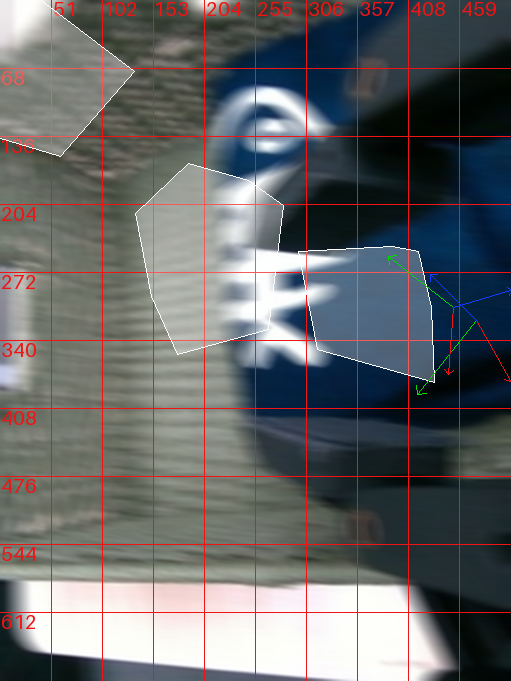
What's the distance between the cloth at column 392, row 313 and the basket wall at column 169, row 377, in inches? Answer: 6.7 inches
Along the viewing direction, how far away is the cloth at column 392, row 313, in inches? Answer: 7.2 inches
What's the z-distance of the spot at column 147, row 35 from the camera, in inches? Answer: 9.9 inches
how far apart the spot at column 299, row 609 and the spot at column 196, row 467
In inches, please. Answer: 3.9 inches
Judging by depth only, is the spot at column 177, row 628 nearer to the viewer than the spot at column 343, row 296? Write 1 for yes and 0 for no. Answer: 0
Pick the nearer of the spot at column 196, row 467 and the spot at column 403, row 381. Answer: the spot at column 403, row 381
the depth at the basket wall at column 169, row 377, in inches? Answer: 12.0 inches
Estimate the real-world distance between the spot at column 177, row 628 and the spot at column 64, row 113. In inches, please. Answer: 12.9 inches
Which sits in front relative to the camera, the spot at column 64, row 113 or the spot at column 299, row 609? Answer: the spot at column 299, row 609
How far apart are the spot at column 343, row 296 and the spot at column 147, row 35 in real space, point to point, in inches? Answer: 6.9 inches
